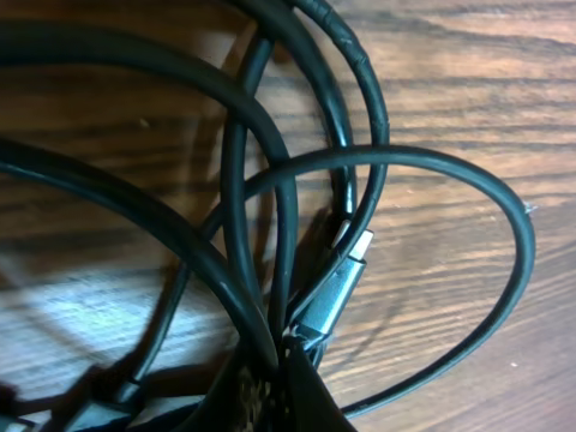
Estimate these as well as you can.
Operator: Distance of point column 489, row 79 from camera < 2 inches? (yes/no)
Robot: No.
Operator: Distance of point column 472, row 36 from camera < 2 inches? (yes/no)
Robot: No.
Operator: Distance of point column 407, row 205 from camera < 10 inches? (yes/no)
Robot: Yes.
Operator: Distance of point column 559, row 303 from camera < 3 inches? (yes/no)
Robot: No.
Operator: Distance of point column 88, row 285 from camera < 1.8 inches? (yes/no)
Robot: No.
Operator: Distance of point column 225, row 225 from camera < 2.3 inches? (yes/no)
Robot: No.
